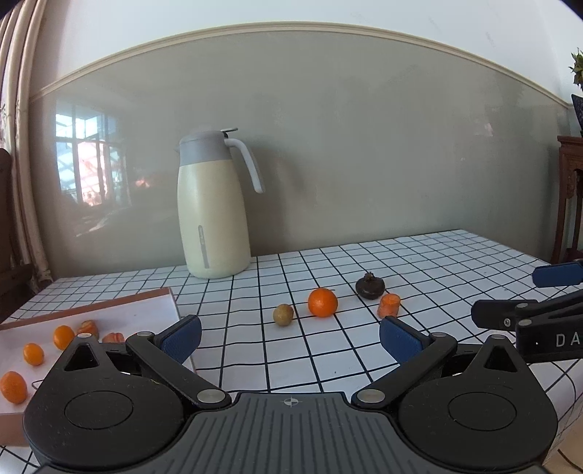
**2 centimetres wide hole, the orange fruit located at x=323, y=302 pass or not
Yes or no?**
No.

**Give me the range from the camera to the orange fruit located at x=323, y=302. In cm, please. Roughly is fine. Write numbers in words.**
Thirty-four centimetres.

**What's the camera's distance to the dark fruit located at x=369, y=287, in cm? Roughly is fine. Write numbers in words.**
Thirty-eight centimetres.

